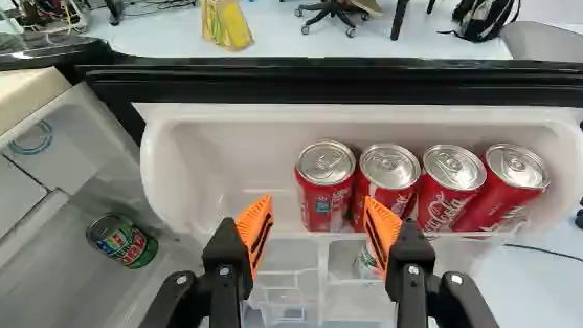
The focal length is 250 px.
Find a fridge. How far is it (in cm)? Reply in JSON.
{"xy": [88, 131], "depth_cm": 25.9}
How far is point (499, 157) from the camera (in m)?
0.229
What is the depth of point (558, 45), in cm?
78.5
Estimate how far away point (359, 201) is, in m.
0.242
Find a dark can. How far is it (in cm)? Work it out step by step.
Location: (113, 234)
Edge pixels: (94, 221), (152, 259)
Apparent span = √((152 - 94)² + (259 - 221)²) = 69 px
True span ≈ 12.0 cm
Distance from the camera = focal length × true span / apparent span = 250 × 12.0 / 69 = 43.5 cm
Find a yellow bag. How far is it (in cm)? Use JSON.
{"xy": [225, 27], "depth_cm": 181.7}
